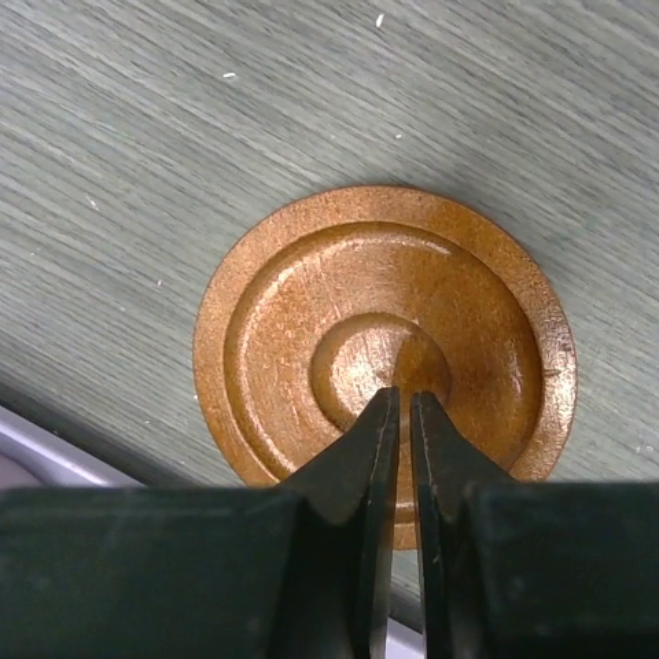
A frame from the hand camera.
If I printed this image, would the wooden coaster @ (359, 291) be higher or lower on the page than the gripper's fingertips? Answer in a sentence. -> The wooden coaster @ (359, 291) is higher in the image.
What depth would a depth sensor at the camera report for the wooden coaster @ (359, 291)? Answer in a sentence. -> From the look of it, the wooden coaster is 147 millimetres from the camera.
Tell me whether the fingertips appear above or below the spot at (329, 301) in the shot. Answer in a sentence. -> The fingertips appear below the spot at (329, 301) in the shot.
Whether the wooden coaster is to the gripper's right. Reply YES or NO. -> NO
